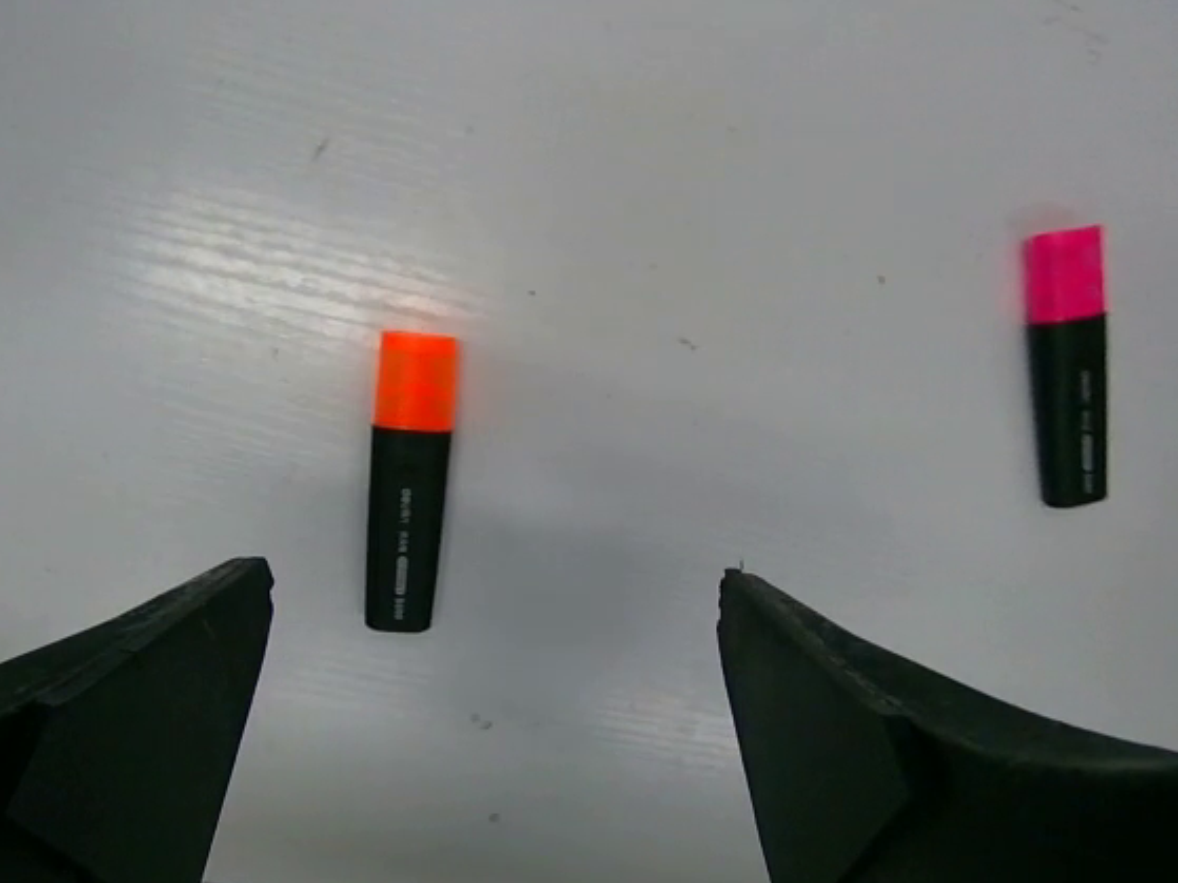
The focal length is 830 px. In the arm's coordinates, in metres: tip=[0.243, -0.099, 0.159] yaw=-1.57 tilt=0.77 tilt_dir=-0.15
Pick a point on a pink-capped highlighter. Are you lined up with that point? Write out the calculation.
Pink-capped highlighter: pixel (1063, 262)
Where the gripper would land if lowered vertically: (447, 488)
Offset right in the image ≈ 0.223 m
Offset up in the image ≈ 0.082 m
Image right, in the arm's axes = (cos(yaw), sin(yaw)) = (cos(-1.57), sin(-1.57)) = (0.001, -1.000)
Image up, in the arm's axes = (-sin(yaw), cos(yaw)) = (1.000, 0.001)
Move = offset right * image right + offset up * image up = 0.223 * (0.001, -1.000) + 0.082 * (1.000, 0.001) = (0.082, -0.223) m
Goal = tip + move = (0.243, -0.099) + (0.082, -0.223) = (0.325, -0.322) m
Length of the move = sqrt(0.082^2 + (-0.223)^2) = 0.238 m
Lined up (within 0.02 m)? 0.238 >= 0.02, so no
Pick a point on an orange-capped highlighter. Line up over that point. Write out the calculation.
Orange-capped highlighter: pixel (418, 367)
Where the gripper would land if lowered vertically: (447, 488)
Offset right in the image ≈ -0.010 m
Offset up in the image ≈ 0.041 m
Image right, in the arm's axes = (cos(yaw), sin(yaw)) = (cos(-1.57), sin(-1.57)) = (0.001, -1.000)
Image up, in the arm's axes = (-sin(yaw), cos(yaw)) = (1.000, 0.001)
Move = offset right * image right + offset up * image up = -0.010 * (0.001, -1.000) + 0.041 * (1.000, 0.001) = (0.041, 0.010) m
Goal = tip + move = (0.243, -0.099) + (0.041, 0.010) = (0.284, -0.089) m
Length of the move = sqrt(0.041^2 + 0.010^2) = 0.042 m
Already lined up (within 0.02 m)? 0.042 >= 0.02, so no
